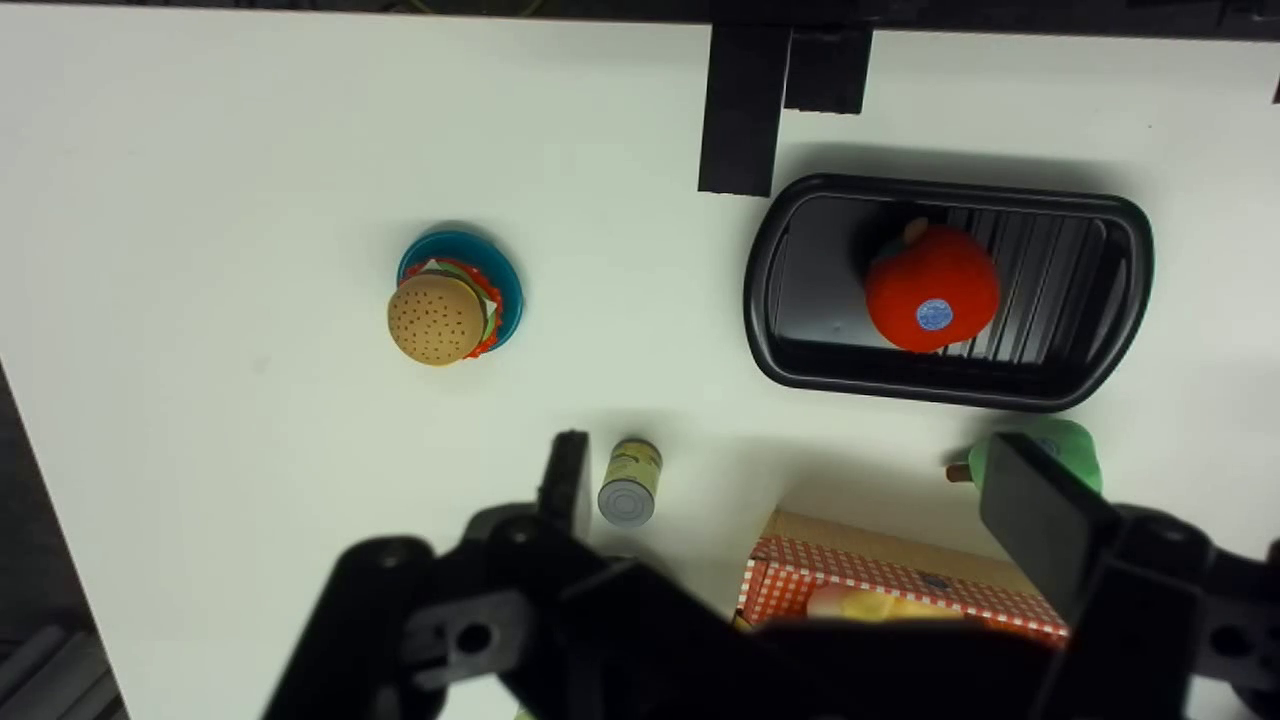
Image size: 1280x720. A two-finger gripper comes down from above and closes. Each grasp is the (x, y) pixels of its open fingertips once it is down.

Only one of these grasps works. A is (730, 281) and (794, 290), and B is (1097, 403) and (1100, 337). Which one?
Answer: A

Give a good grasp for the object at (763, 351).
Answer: [[894, 402], [909, 350]]

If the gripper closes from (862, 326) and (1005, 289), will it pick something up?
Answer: Yes

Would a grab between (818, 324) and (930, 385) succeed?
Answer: No

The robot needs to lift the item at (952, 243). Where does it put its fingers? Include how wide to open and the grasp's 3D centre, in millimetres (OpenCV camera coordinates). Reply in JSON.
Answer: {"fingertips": [[886, 346], [976, 234]], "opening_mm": 90, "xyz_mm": [185, -45, 474]}

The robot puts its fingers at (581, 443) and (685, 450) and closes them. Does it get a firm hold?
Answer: No

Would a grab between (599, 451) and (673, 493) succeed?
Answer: Yes

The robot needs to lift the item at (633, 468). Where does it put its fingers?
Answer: [[593, 471], [669, 490]]

